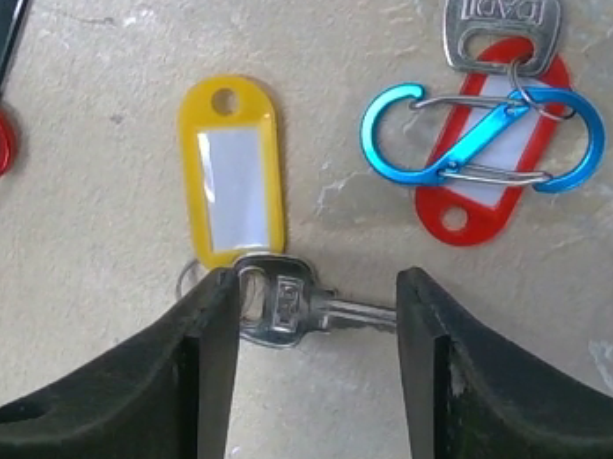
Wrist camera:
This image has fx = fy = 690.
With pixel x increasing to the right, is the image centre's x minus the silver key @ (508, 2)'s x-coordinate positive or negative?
negative
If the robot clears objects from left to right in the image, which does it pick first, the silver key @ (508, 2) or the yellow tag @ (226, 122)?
the yellow tag
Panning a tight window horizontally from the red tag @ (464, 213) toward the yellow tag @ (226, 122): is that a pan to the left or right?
left
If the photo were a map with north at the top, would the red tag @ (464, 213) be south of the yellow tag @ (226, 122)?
yes
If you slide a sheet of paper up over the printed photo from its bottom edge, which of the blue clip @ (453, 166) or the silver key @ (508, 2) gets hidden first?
the blue clip
